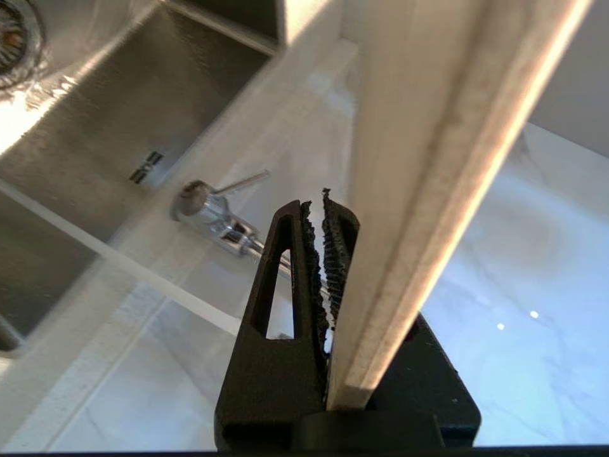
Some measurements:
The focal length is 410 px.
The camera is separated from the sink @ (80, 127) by 20.4 inches.
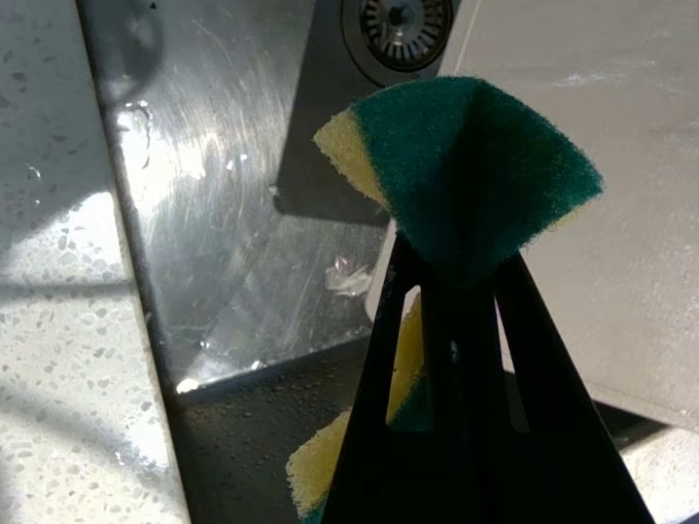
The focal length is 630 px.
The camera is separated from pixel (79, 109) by 9.0 inches.
